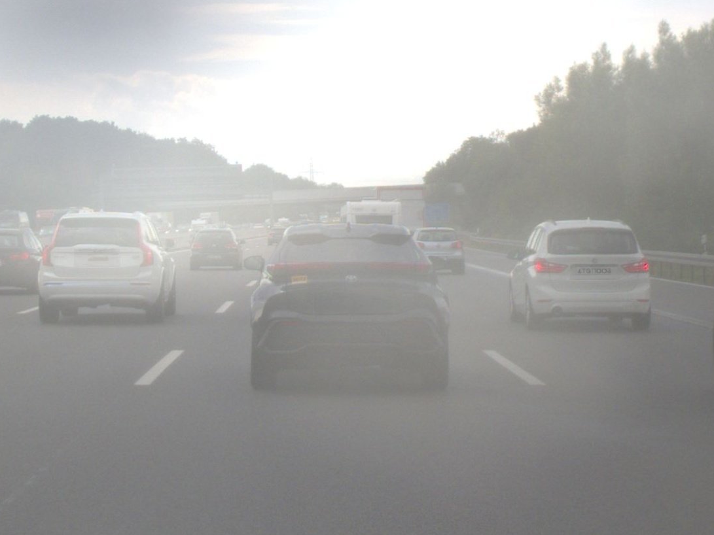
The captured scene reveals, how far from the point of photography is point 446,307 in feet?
61.6

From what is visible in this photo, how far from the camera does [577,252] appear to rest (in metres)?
31.2

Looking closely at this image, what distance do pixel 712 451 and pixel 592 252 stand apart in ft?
50.1

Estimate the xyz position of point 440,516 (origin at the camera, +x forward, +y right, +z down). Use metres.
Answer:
(11.69, 0.43, 1.29)

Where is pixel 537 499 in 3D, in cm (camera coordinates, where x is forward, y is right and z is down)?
(1228, 99, 126)

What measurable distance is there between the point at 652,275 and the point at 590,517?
19.9 metres

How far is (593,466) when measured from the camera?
1379 cm

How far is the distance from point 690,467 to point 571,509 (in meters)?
2.19

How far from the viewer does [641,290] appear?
102ft

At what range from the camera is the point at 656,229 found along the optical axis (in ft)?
103

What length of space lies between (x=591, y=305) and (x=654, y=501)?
18.9m

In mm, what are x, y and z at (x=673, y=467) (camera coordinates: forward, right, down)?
(13901, 1952, 1223)

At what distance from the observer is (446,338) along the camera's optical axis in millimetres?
18819

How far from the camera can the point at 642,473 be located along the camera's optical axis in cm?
1347

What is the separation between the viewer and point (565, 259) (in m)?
31.3

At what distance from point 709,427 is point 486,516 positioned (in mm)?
5631

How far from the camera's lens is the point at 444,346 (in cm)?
1881
